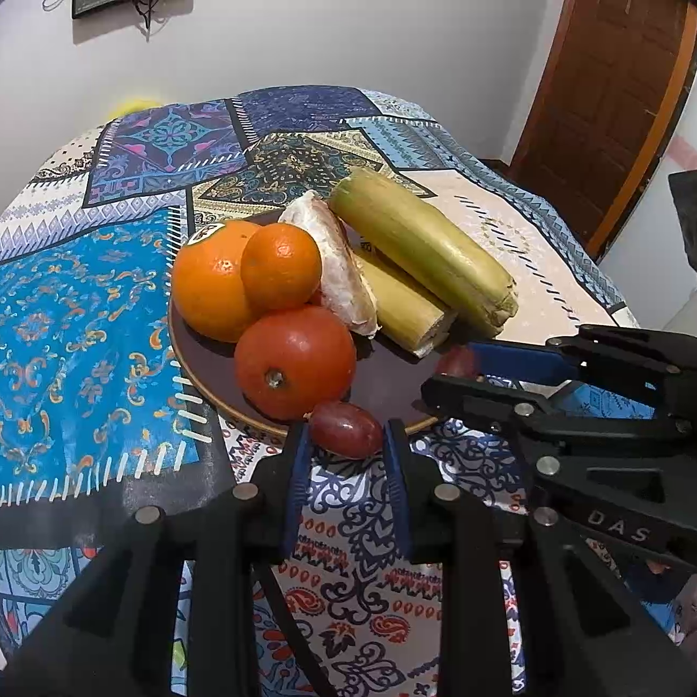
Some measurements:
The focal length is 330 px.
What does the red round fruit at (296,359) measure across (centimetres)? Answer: 5cm
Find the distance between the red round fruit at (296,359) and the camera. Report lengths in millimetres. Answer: 117mm
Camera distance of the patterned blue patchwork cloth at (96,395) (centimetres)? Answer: 14cm
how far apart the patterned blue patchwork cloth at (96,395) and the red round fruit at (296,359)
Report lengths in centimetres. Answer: 12cm
